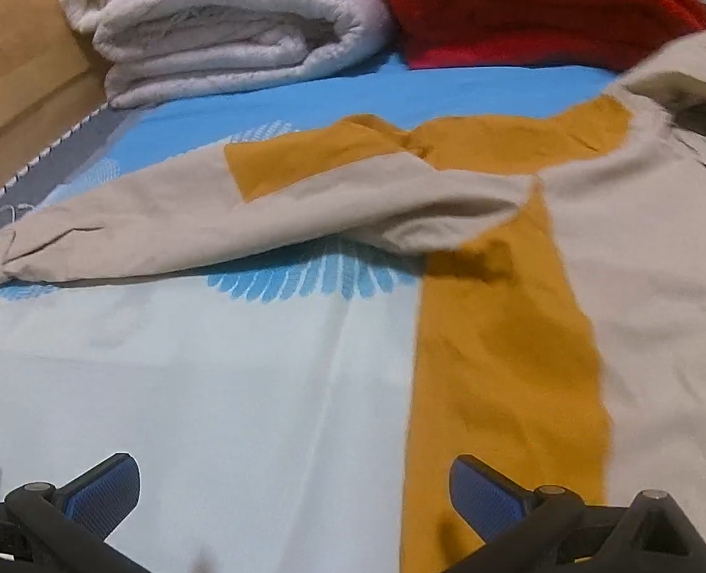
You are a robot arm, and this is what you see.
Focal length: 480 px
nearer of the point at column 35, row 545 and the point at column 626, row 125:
the point at column 35, row 545
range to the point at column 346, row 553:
7.3 in
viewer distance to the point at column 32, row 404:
10.9 in
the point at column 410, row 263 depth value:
13.1 in
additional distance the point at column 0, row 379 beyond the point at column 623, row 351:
2.6 in
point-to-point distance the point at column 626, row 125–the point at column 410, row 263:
11.1 in
